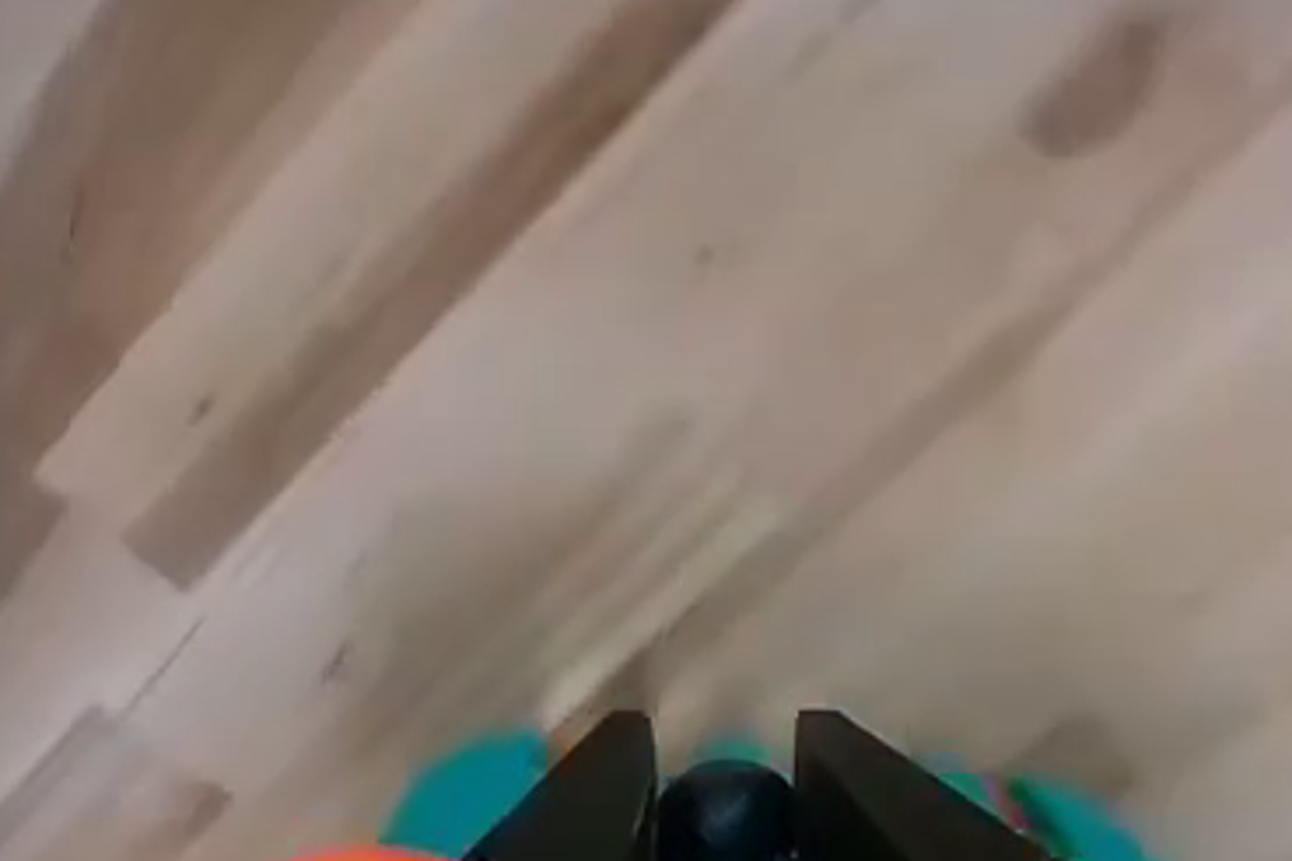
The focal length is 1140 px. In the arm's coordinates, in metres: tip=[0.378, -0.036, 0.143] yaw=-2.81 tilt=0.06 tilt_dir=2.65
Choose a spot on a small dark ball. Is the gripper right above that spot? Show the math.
Small dark ball: at (726, 803)
Spot straight below the gripper: (657, 391)
Offset right in the picture ≈ -0.002 m
Offset up in the picture ≈ -0.003 m
Picture right, in the arm's axes = (cos(yaw), sin(yaw)) = (cos(-2.81), sin(-2.81)) = (-0.946, -0.326)
Picture up, in the arm's axes = (-sin(yaw), cos(yaw)) = (0.326, -0.946)
Move = offset right × picture right + offset up × picture up = -0.002 × (-0.946, -0.326) + (-0.003) × (0.326, -0.946) = (0.001, 0.003) m
Target = tip + move = (0.378, -0.036) + (0.001, 0.003) = (0.379, -0.033) m
Distance to move = √(0.001² + 0.003²) = 0.003 m
Lined up (within 0.02 m)? 0.003 < 0.02, so yes
